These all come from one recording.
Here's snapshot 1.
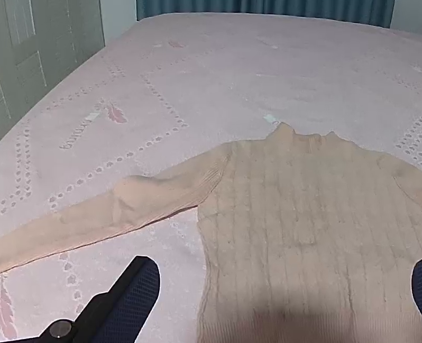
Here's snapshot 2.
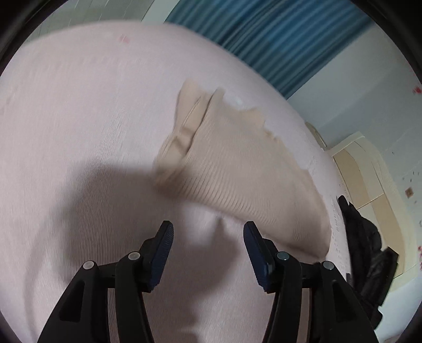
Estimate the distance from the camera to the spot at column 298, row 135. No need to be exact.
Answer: approximately 67 centimetres
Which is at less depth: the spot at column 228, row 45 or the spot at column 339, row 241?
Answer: the spot at column 339, row 241
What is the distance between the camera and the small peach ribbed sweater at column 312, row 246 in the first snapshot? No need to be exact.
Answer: approximately 44 centimetres
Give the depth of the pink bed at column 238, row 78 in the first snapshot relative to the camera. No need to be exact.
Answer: approximately 92 centimetres
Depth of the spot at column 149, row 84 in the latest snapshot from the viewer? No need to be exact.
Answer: approximately 22 centimetres
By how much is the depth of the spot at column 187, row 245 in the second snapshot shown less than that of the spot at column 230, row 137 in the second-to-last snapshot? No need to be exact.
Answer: 55 centimetres
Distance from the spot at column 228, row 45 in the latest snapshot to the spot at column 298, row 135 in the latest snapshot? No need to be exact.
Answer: approximately 154 centimetres
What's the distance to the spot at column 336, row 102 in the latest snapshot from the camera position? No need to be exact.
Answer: approximately 155 centimetres
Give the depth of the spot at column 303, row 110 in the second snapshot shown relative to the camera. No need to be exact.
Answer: approximately 181 centimetres
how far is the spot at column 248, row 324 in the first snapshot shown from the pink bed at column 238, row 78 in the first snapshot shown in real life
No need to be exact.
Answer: approximately 72 centimetres
